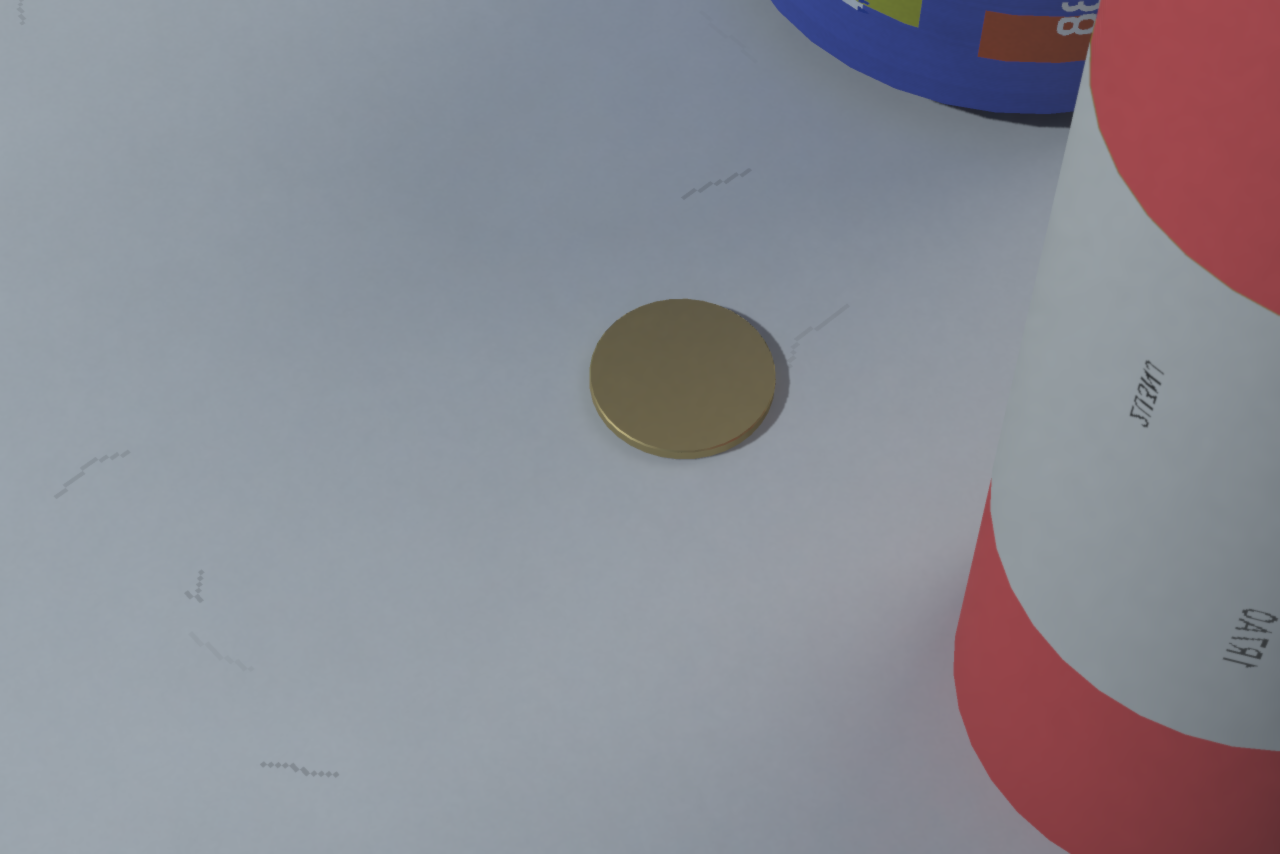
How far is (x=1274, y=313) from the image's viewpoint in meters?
0.231

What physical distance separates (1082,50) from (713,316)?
2.52 inches

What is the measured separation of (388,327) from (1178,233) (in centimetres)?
15.9

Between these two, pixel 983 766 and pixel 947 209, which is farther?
pixel 947 209

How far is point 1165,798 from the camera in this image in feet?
1.004

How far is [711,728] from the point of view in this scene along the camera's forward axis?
0.337 metres

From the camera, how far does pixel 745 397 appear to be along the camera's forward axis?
36.2cm

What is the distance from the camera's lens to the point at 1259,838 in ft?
1.022

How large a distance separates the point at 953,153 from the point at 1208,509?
0.139 meters

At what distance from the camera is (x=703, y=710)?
0.338 metres

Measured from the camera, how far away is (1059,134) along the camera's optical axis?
1.280 ft

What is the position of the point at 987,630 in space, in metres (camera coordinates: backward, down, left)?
(-0.317, 0.024, -0.041)

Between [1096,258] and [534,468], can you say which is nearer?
[1096,258]

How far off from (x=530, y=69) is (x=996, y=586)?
0.126 m

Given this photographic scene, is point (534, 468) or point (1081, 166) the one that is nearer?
point (1081, 166)

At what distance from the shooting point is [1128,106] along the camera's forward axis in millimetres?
234

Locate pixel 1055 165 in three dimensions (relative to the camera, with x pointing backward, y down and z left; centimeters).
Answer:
(-38.7, -3.8, -6.0)
